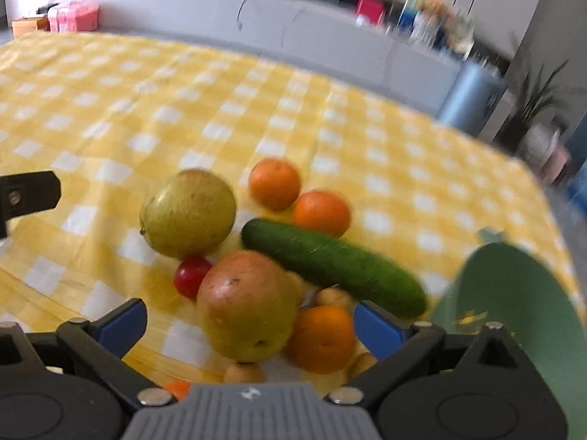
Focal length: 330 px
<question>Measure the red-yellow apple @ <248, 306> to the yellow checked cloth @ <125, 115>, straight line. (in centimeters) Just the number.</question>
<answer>29</answer>
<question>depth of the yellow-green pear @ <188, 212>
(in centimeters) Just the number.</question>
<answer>20</answer>
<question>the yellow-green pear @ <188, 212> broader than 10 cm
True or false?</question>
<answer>false</answer>
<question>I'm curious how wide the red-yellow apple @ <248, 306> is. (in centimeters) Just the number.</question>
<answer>6</answer>
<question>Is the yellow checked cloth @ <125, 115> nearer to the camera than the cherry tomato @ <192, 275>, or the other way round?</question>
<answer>cherry tomato</answer>
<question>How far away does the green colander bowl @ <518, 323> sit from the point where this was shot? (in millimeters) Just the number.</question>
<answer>218</answer>
